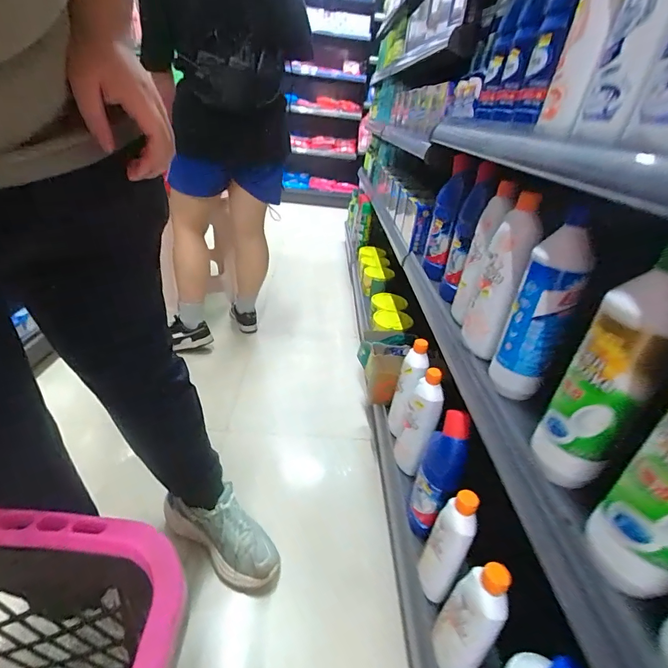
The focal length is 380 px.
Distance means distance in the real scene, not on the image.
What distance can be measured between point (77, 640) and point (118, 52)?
0.58 metres

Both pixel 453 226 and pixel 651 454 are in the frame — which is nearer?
pixel 651 454

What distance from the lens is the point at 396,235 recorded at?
1.22m

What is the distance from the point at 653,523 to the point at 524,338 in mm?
250

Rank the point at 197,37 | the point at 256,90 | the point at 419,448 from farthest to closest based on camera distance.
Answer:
the point at 256,90, the point at 197,37, the point at 419,448

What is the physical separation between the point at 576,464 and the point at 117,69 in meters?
0.59

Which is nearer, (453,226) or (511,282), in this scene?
(511,282)

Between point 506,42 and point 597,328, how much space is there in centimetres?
50.7

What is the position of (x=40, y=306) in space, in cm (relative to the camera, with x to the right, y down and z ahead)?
(-38.9, -3.6, 50.4)

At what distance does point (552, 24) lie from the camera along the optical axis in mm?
474

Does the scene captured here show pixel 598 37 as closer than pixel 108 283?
Yes

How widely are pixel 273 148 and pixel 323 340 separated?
97.7 cm

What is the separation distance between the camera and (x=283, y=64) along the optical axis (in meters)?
1.12

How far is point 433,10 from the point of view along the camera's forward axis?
1.03 m

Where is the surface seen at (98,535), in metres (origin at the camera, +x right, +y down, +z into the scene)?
(-0.204, 0.175, 0.331)

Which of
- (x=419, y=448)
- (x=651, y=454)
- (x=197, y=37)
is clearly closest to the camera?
(x=651, y=454)

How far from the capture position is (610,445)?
1.172 ft

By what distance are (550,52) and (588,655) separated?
0.65 metres

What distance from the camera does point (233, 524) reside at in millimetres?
767

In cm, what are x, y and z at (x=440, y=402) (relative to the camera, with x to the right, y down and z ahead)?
(21.0, 13.4, 74.5)

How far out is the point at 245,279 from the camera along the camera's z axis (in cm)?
151.7

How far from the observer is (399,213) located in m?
1.23

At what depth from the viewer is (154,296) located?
1.844 ft
